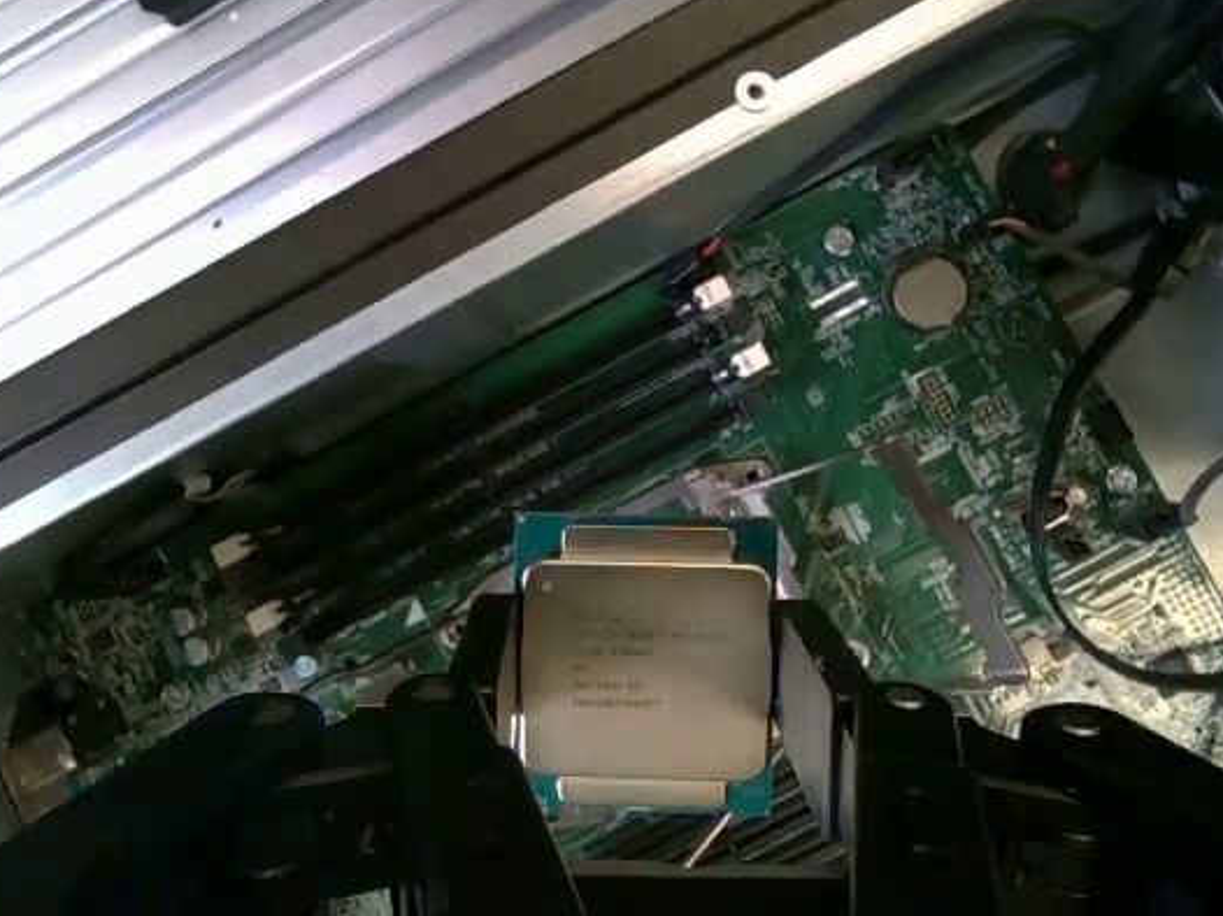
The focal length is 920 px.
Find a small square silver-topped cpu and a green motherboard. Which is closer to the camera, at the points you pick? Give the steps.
Small square silver-topped cpu: at (642, 649), depth ≈ 13.8 cm
Green motherboard: at (845, 382), depth ≈ 25.9 cm
Comparison: 13.8 < 25.9
Closer: small square silver-topped cpu
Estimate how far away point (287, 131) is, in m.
0.299
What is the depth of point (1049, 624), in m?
0.252
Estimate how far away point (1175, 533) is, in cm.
25.1
